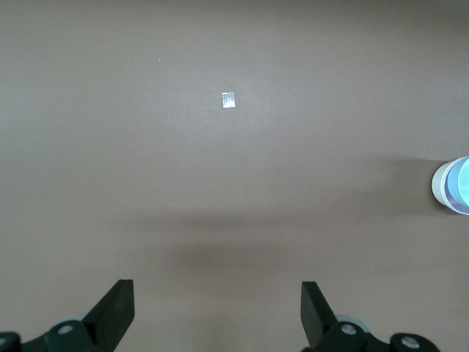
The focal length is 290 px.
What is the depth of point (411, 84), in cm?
59.2
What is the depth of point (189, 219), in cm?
61.0
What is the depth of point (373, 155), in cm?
60.6
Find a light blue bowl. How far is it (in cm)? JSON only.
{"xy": [458, 176], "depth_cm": 54.5}
